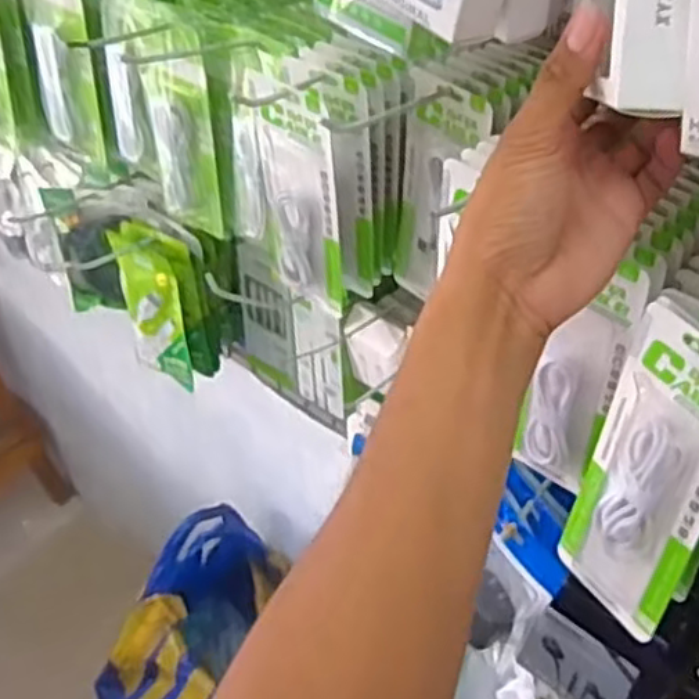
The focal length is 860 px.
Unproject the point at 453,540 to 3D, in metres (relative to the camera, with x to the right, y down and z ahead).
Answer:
(0.045, 0.077, 0.362)

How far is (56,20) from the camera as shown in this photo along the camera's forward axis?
2.657ft

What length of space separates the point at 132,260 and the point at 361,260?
0.348m

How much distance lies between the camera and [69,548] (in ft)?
7.615

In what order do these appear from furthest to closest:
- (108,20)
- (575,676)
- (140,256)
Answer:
(140,256) > (108,20) > (575,676)

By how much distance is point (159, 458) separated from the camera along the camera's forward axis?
1.798 m

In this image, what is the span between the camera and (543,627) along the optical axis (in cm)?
68.8

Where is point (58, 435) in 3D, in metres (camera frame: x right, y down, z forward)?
(-0.648, 0.181, 2.214)

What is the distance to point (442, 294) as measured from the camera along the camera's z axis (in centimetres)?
37.4

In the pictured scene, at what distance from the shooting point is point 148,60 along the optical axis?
0.736 m

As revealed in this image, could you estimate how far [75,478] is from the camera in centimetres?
226.8

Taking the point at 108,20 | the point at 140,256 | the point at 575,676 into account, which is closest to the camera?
the point at 575,676

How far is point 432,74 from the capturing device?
611 mm

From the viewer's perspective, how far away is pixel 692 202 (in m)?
0.500

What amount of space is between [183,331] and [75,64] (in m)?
0.294

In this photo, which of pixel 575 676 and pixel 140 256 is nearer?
pixel 575 676

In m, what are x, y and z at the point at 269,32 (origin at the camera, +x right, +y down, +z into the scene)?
(-0.061, -0.254, 0.683)

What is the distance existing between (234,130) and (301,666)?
50.8 cm

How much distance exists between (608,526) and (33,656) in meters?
1.982

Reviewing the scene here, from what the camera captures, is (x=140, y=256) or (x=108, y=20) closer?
(x=108, y=20)

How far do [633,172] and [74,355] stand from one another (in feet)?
5.290

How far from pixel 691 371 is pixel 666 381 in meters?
0.018
